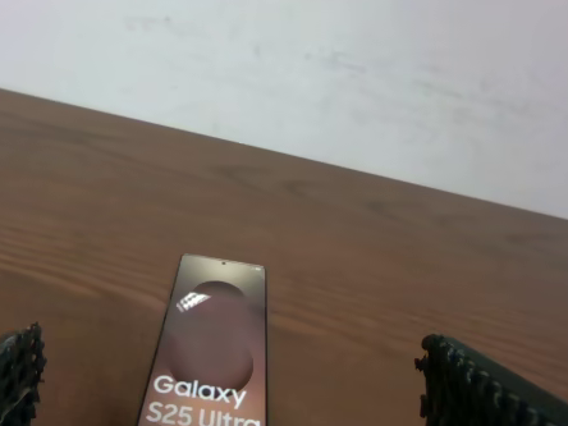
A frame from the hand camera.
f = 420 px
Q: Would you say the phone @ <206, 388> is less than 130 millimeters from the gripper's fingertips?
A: Nope
